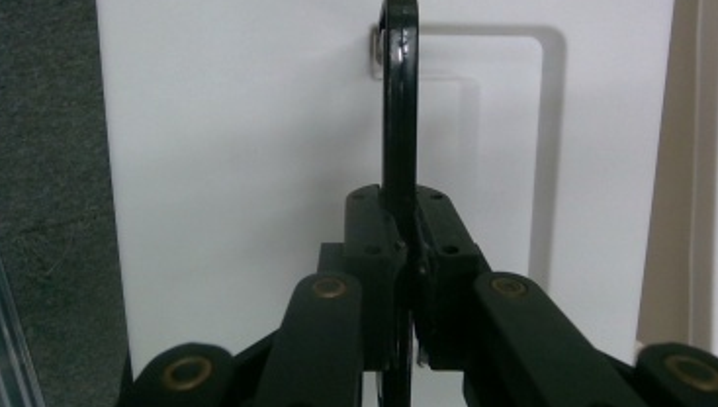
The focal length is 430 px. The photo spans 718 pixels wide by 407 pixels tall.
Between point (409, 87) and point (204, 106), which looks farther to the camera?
point (204, 106)

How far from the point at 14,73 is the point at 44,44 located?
0.08 metres

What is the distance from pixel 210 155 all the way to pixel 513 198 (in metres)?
0.13

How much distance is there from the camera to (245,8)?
163 mm

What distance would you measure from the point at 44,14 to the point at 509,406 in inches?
40.86

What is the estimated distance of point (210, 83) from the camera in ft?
0.55

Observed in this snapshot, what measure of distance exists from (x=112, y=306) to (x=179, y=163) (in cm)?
92.6

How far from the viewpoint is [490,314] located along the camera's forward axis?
0.226 feet

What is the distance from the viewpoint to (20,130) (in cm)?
83.1

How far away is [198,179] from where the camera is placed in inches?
6.83

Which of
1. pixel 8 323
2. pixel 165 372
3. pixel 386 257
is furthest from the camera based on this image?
pixel 8 323

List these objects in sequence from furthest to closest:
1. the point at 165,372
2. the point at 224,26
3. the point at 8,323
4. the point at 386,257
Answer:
the point at 8,323, the point at 224,26, the point at 386,257, the point at 165,372

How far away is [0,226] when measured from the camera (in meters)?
0.87

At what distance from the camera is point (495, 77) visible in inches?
7.15

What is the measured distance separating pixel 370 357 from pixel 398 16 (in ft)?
0.23

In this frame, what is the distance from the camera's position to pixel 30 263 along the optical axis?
2.914ft

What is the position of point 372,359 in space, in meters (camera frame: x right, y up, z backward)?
(0.003, -0.030, -0.082)

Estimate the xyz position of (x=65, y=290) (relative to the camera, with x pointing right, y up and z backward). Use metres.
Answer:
(-0.636, -0.188, -0.910)

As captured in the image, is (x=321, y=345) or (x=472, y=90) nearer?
(x=321, y=345)

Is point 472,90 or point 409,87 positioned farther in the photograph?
point 472,90

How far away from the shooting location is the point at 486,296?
0.239ft

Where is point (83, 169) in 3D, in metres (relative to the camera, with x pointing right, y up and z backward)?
(-0.567, 0.071, -0.860)
